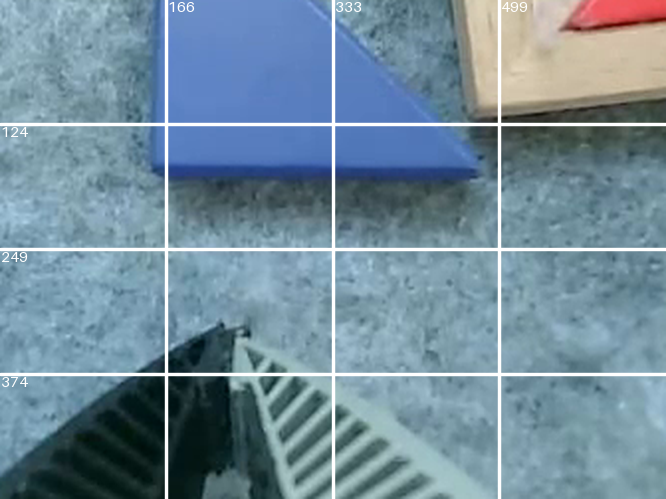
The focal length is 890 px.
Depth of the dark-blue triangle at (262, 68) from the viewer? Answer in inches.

5.0 inches.

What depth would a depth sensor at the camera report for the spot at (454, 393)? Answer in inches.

5.2 inches.

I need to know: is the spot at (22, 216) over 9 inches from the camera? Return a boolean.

False

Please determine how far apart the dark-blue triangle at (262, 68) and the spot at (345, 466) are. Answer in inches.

2.3 inches.

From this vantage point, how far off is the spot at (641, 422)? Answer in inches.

5.3 inches.

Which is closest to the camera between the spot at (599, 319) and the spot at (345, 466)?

The spot at (345, 466).

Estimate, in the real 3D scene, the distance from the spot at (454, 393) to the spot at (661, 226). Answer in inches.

1.5 inches.

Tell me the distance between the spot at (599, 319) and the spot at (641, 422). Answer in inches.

0.6 inches.

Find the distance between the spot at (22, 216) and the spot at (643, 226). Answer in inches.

3.7 inches.

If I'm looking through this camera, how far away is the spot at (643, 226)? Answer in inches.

5.3 inches.

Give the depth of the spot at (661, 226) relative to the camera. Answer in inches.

5.3 inches.

